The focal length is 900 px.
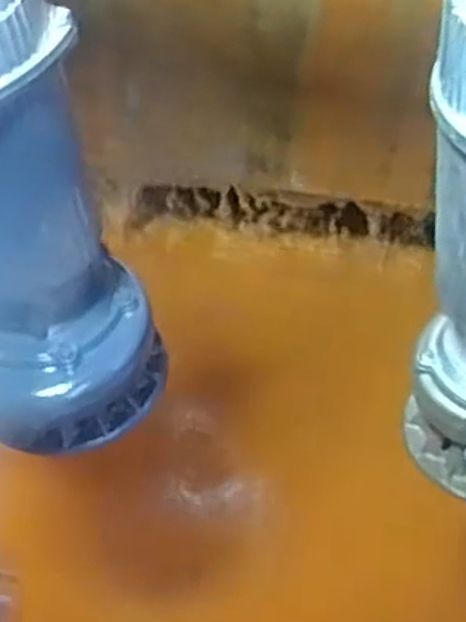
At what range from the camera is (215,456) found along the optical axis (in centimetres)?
142.0

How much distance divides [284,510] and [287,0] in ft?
2.48

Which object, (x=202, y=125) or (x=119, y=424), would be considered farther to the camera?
(x=202, y=125)

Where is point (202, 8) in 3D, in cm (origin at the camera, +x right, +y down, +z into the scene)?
(-4.6, -45.2, 132.8)

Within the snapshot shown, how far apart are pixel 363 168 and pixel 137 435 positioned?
558 millimetres

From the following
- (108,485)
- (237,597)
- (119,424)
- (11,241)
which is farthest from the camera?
(108,485)

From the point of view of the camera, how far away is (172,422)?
143.6cm

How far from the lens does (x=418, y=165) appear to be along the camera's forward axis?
1411mm

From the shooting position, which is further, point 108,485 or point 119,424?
point 108,485

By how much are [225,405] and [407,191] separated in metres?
0.45

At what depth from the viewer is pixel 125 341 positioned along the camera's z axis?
692 millimetres

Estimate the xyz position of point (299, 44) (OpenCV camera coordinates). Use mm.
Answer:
(98, -397, 1333)

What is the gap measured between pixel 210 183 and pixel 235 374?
0.34m

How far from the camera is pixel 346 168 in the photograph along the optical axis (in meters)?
1.44

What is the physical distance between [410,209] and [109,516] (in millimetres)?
698

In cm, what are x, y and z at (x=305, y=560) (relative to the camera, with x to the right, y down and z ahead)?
(10.4, 36.0, 131.7)

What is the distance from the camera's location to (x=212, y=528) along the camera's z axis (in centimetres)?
135.1

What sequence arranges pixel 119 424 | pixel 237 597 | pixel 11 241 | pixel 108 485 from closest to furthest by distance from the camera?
pixel 11 241
pixel 119 424
pixel 237 597
pixel 108 485

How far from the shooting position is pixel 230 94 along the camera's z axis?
4.603 ft

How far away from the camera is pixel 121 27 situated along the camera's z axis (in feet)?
4.52

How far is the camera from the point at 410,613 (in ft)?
4.12

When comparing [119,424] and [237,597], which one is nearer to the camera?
[119,424]

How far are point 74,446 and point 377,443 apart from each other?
2.656 feet
